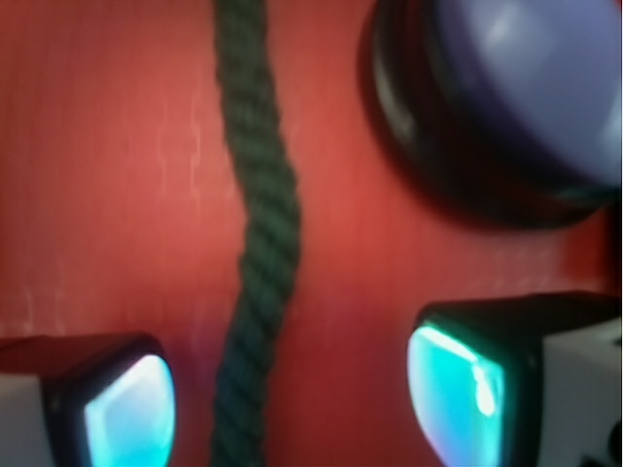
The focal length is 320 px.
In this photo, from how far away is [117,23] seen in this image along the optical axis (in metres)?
0.091

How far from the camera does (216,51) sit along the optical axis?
0.093 meters

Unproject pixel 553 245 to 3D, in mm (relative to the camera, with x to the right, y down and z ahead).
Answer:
(83, 2, 98)

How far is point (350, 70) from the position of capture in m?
0.096

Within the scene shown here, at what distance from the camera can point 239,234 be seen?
0.090 metres

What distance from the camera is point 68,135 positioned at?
0.087 metres

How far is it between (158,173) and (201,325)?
0.044m

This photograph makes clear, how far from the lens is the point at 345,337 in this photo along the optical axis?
3.58 inches

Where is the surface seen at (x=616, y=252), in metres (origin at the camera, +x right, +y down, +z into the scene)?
(0.110, 0.005, 0.099)

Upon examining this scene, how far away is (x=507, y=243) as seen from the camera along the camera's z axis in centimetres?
9.7

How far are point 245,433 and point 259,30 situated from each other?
4.54 inches

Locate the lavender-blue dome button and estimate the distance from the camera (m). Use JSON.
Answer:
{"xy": [525, 87], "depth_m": 0.062}

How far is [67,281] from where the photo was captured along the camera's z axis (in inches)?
3.34

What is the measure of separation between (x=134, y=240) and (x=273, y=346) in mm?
48
